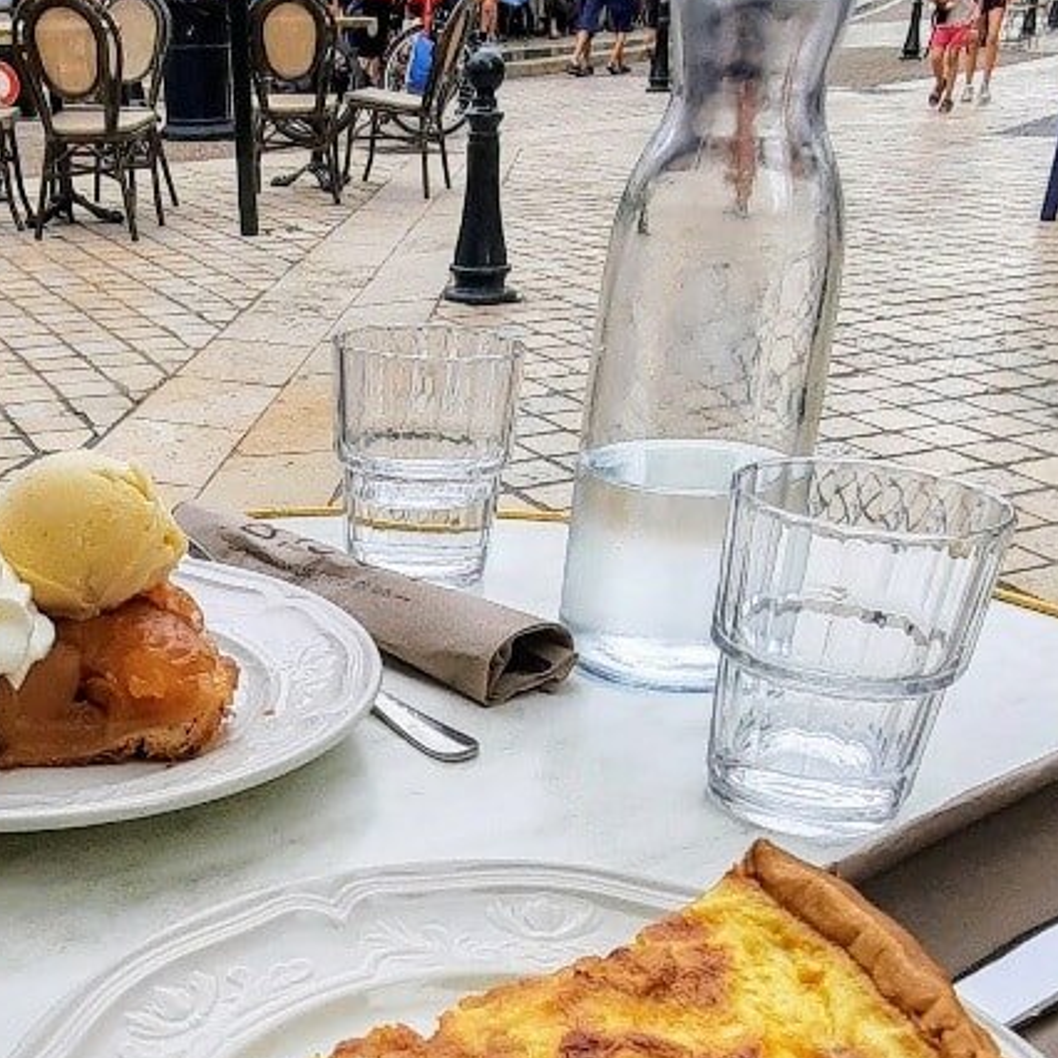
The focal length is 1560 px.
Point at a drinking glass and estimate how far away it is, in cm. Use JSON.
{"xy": [840, 637], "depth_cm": 40.0}
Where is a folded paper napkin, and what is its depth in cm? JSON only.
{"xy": [398, 609], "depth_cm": 45.5}
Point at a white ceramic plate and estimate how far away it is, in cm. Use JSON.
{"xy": [249, 753], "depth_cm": 38.8}
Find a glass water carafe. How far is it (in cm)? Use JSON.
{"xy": [709, 314], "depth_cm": 45.4}
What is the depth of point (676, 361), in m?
0.461
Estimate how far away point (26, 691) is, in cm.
39.4
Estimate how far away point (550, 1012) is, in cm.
30.8
